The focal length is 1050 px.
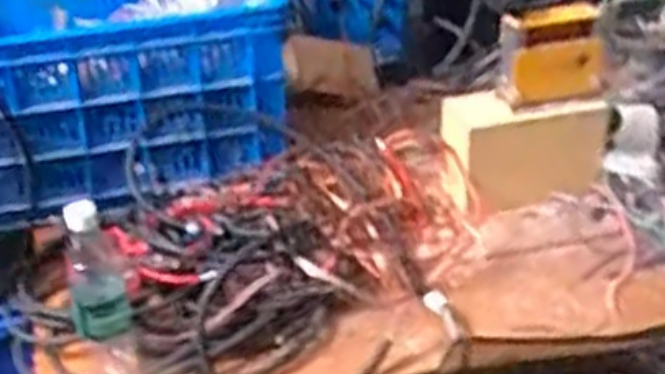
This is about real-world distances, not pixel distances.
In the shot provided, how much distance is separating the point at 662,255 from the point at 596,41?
0.985ft

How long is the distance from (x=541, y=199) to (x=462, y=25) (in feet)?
2.345

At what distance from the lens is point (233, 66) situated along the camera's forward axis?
152.4 cm

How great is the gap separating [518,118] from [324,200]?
29.3 centimetres

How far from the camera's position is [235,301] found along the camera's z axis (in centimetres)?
128.0

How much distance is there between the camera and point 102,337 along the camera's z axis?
4.037 feet

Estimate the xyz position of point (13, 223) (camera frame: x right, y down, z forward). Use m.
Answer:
(-0.465, 0.053, 1.499)

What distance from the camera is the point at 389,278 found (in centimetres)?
134.7

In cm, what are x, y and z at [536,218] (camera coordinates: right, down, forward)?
(28.2, 4.6, 151.3)

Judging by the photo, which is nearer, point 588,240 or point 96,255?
point 96,255

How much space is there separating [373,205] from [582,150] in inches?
12.22

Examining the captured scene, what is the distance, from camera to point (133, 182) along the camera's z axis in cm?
152.0

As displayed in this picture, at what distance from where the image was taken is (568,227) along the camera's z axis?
59.18 inches

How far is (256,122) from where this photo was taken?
155.5cm

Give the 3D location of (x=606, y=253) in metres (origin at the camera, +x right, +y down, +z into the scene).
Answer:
(0.368, 0.091, 1.472)

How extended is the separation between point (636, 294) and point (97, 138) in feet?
2.447

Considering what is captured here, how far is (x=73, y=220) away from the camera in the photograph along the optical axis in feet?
3.711

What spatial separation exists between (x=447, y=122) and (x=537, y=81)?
14.2 cm

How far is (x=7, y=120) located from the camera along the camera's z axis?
4.582 ft
